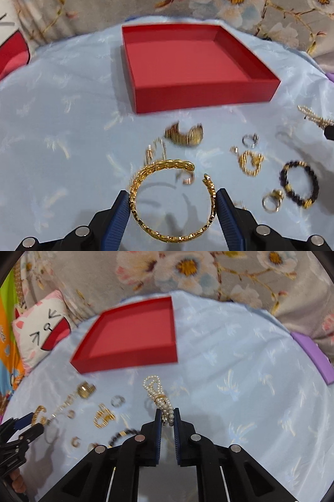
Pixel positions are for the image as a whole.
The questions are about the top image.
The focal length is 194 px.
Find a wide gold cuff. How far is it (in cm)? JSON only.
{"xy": [182, 137], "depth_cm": 22.0}
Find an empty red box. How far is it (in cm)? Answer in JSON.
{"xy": [190, 70], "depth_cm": 34.4}
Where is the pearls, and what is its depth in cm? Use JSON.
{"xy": [314, 117], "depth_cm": 21.3}
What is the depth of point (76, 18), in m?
0.410
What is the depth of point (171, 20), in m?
0.444
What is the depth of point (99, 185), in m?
0.179
